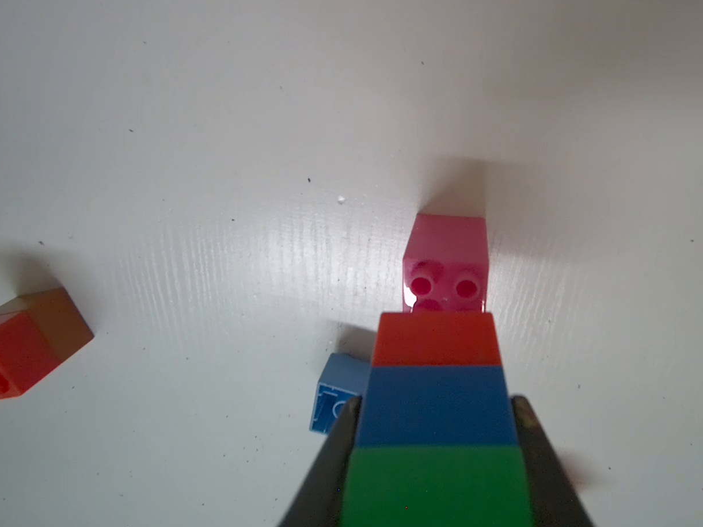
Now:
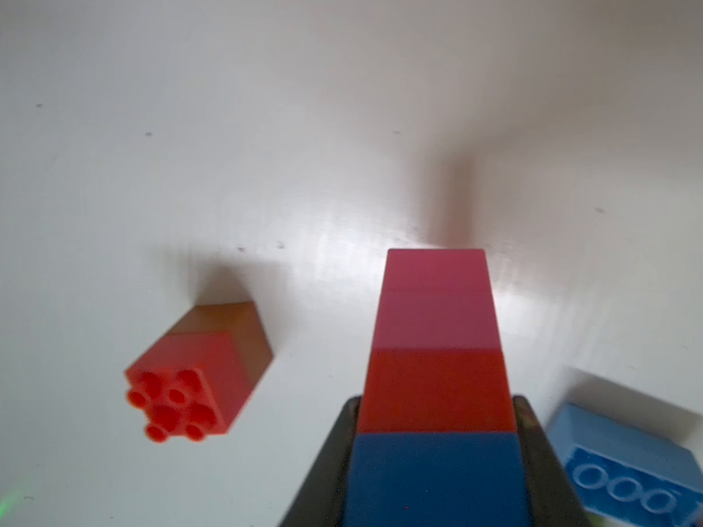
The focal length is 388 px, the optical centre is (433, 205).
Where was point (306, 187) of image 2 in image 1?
[75, 187]
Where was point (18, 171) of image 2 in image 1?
out of view
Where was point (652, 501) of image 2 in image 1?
hidden
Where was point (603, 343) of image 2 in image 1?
[353, 299]
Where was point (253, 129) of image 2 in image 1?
[20, 143]
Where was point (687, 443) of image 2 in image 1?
hidden
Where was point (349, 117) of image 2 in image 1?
[91, 126]
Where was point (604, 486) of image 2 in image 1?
hidden
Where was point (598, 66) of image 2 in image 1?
[270, 67]
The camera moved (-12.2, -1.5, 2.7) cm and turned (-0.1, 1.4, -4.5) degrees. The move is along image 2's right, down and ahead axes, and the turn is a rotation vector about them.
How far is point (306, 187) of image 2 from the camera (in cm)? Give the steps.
Same point in image 1: (75, 187)
Lens distortion: small
Without the rotation = (75, 187) rotated by (0.1, -1.4, 4.5) degrees = (60, 157)
Shift in x = 60 - 306 = -246 px
Pixels from centre = 60 - 433 = -373 px
Depth = (focal length × move right - pixels from centre × move ahead) / shift = (388 × (-12.2) - (-373) × 2.7) / (-246) = (-4733.6 - (-1007.1)) / (-246) = -3726.5 / (-246) = 15.1 cm
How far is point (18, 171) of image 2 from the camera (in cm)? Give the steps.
Same point in image 1: out of view, so can't triangulate
Estimated depth ≈ 15.3 cm
